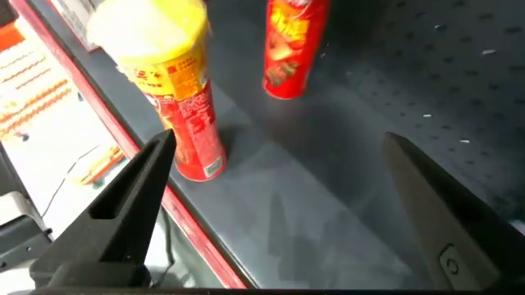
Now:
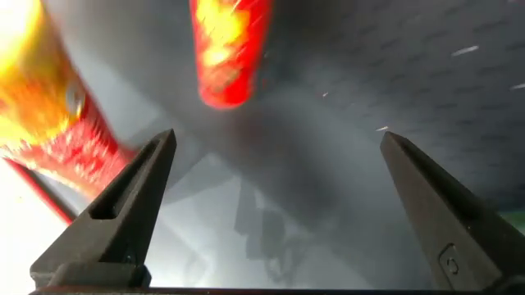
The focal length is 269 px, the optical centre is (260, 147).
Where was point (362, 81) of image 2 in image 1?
[401, 81]
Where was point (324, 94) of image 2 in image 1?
[368, 94]
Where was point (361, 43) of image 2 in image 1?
[401, 48]
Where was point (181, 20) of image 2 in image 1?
[251, 30]
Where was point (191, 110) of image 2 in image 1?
[254, 100]
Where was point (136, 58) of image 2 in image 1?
[214, 59]
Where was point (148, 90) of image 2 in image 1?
[222, 83]
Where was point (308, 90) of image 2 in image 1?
[354, 90]
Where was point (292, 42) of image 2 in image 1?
[342, 48]
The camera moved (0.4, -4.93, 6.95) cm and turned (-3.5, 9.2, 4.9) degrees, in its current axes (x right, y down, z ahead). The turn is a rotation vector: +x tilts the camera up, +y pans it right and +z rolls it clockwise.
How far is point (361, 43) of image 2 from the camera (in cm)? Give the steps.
In image 1: (401, 48)
Lens distortion: small
Corrected for the turn = (401, 48) rotated by (3.5, -9.2, -4.9) degrees = (344, 27)
Disparity in x = 344 − 361 = -17 px
Pixels from centre = 344 − 260 = 84 px
Depth = (focal length × move right − pixels from centre × move ahead) / disparity = (269 × 0.4 − 84 × 6.95) / (-17) = (107.6 − 583.8) / (-17) = -476.2 / (-17) = 28.0 cm
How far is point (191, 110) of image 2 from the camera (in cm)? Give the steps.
In image 1: (254, 100)
Lens distortion: small
Corrected for the turn = (254, 100) rotated by (3.5, -9.2, -4.9) degrees = (205, 84)
Disparity in y = 84 − 110 = -26 px
Pixels from centre = 84 − 147 = -63 px
Depth = (focal length × move down − pixels from centre × move ahead) / disparity = (269 × (-4.93) − (-63) × 6.95) / (-26) = (-1326.17 − (-437.85)) / (-26) = -888.32 / (-26) = 34.2 cm
